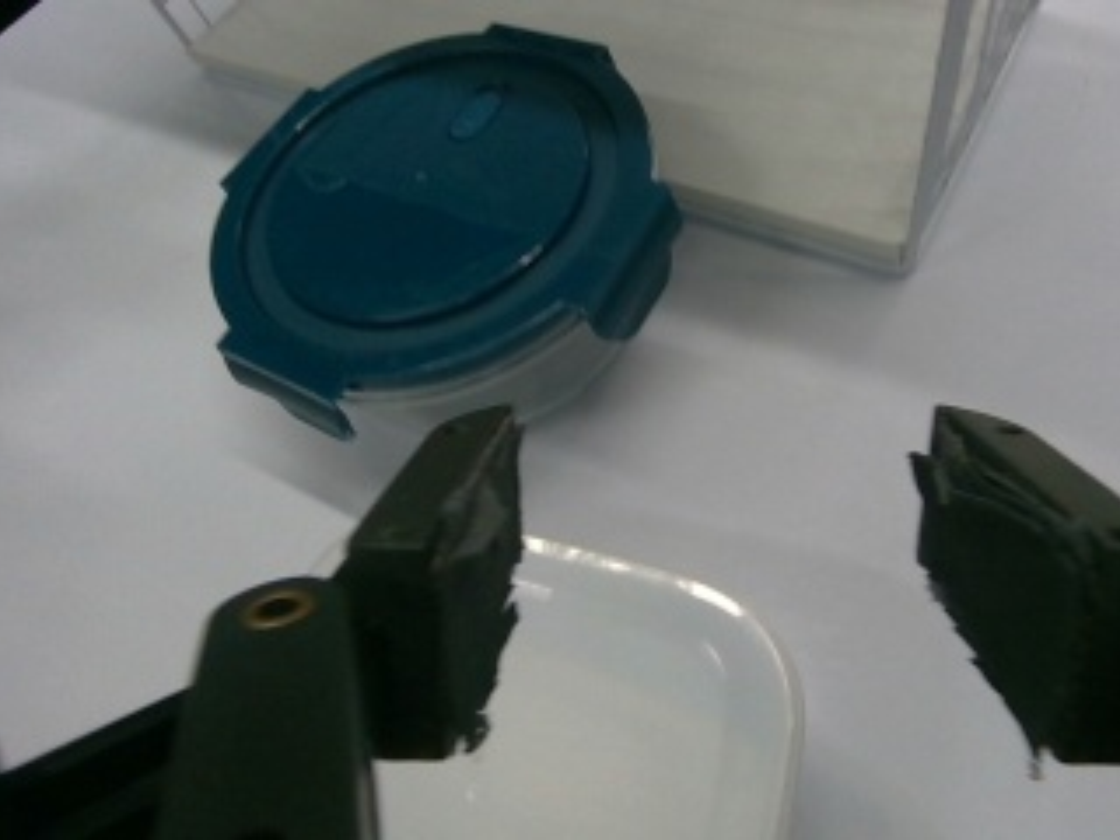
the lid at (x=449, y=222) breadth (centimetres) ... 14.3
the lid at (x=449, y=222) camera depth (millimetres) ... 233
